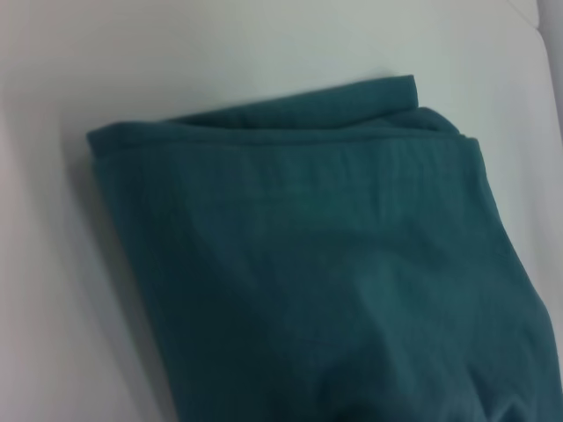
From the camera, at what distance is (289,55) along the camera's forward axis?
0.266m

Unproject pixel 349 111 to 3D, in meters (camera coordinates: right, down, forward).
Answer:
(0.041, -0.056, 0.294)

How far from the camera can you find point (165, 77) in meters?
0.205

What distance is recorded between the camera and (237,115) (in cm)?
23.0

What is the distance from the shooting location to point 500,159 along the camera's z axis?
18.93 inches

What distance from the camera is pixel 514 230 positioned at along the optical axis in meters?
0.478

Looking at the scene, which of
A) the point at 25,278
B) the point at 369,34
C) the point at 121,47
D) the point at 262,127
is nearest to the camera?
the point at 25,278

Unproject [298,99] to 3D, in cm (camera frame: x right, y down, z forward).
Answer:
(1.1, -5.6, 26.4)

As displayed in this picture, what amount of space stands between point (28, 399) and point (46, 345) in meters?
0.015

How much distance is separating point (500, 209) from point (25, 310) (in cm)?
40.3

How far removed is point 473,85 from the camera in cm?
45.6

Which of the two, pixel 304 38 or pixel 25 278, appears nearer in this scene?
pixel 25 278

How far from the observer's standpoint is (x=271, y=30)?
258 mm

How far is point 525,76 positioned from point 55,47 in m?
0.541

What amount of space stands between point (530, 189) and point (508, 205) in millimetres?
74

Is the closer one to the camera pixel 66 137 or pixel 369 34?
pixel 66 137

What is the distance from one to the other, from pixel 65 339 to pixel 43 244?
2.9 cm

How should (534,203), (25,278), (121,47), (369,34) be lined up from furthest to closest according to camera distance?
(534,203) > (369,34) > (121,47) > (25,278)

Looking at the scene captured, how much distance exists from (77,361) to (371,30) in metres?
0.262

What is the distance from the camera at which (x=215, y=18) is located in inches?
9.08

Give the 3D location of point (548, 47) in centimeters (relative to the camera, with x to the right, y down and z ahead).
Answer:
(33.9, -20.7, 67.2)

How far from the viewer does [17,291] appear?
15.2 cm

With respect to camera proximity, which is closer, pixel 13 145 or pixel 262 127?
pixel 13 145
